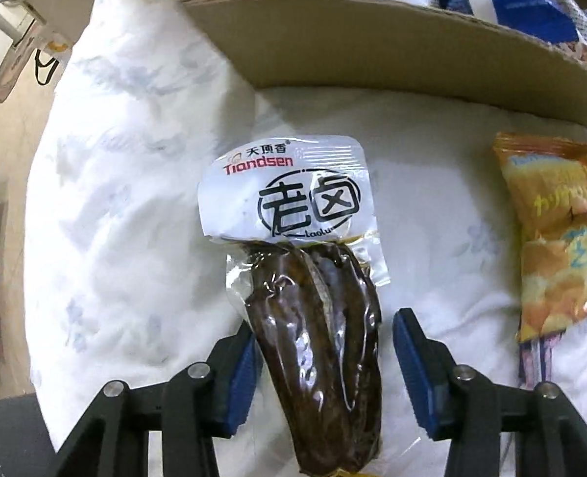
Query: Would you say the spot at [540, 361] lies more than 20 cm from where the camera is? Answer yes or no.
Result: No
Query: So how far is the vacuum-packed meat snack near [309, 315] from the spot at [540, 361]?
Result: Around 13.2 cm
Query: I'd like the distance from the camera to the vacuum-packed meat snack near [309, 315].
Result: Around 9.6 cm
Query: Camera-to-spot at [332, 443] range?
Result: Around 8.4 cm
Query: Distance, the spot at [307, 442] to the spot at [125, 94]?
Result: Around 22.4 cm
